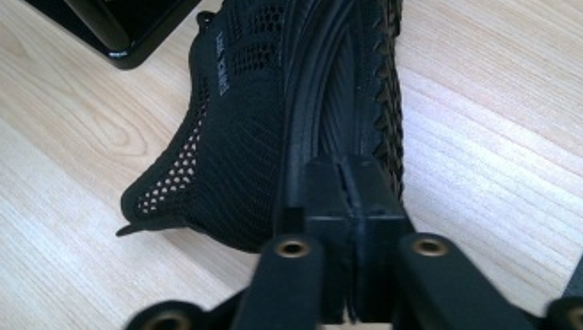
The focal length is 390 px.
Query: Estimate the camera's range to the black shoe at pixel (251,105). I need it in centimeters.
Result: 14.9
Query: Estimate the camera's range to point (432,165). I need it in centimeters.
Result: 20.3
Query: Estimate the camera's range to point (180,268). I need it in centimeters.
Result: 20.2
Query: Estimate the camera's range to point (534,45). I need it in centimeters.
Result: 22.0
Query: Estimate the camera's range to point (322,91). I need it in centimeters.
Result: 13.3
